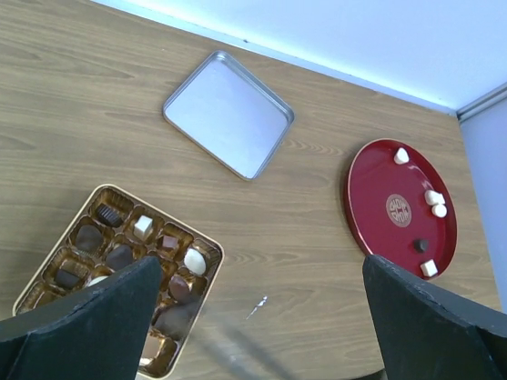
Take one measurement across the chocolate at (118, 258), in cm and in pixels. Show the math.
True span: about 3.2 cm
Edge pixels: (107, 264), (131, 251)
Span in pixels = sqrt((131 - 107)^2 + (264 - 251)^2) = 27 px
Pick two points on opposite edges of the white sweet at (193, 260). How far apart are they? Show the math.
True span: about 3.3 cm
Edge pixels: (185, 254), (205, 269)
Span in pixels = sqrt((205 - 185)^2 + (269 - 254)^2) = 25 px
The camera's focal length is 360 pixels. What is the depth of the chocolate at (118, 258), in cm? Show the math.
Distance from the camera = focal length * true span / span in pixels = 360 * 3.2 / 27 = 42.7 cm
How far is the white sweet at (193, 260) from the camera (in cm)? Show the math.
Distance from the camera = focal length * true span / span in pixels = 360 * 3.3 / 25 = 47.5 cm
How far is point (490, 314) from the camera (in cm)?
8.4
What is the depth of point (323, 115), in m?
0.716
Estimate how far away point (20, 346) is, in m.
0.064
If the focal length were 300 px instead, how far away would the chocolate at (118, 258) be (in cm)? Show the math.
Distance from the camera = focal length * true span / span in pixels = 300 * 3.2 / 27 = 35.6 cm
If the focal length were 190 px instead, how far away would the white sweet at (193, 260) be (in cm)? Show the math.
Distance from the camera = focal length * true span / span in pixels = 190 * 3.3 / 25 = 25.1 cm
